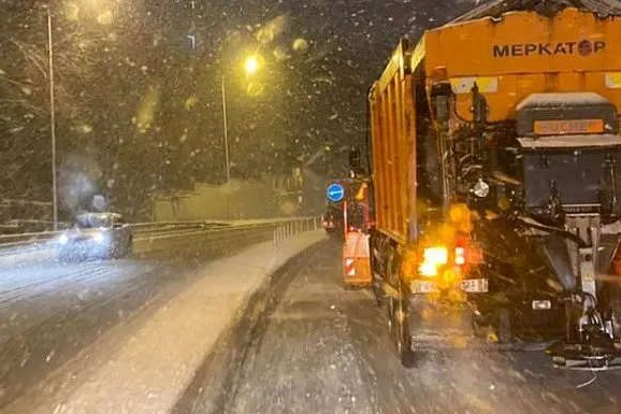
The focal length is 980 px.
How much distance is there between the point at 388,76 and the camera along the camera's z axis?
11570mm

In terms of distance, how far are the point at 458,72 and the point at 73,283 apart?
53.3ft

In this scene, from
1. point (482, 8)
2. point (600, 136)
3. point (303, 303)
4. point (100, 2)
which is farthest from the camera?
point (100, 2)

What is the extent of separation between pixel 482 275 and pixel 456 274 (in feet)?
0.92

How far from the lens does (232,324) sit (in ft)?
46.0

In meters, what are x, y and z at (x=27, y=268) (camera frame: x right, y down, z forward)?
(-9.29, 2.01, 31.84)

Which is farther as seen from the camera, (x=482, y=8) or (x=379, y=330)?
(x=379, y=330)

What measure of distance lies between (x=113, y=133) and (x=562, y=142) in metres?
53.7

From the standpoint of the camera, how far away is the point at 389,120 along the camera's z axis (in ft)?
38.3

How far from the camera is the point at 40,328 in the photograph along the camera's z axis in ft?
47.0

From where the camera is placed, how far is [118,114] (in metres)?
60.7

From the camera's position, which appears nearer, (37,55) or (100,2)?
(100,2)

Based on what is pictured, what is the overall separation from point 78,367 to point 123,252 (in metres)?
27.1

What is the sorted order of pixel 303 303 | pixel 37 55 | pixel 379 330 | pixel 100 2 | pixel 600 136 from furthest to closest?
pixel 37 55 → pixel 100 2 → pixel 303 303 → pixel 379 330 → pixel 600 136

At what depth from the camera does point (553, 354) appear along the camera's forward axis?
8.67 meters

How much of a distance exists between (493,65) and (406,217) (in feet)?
5.86

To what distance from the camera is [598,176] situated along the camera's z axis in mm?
8502

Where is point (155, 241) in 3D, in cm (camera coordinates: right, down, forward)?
(-758, 168, 4757)

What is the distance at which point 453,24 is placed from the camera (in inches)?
377

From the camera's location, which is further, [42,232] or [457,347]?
[42,232]

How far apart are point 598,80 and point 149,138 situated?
57438mm

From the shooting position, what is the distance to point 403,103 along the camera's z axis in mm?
10048

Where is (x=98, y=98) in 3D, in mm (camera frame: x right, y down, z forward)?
(-12664, -6476, 57858)
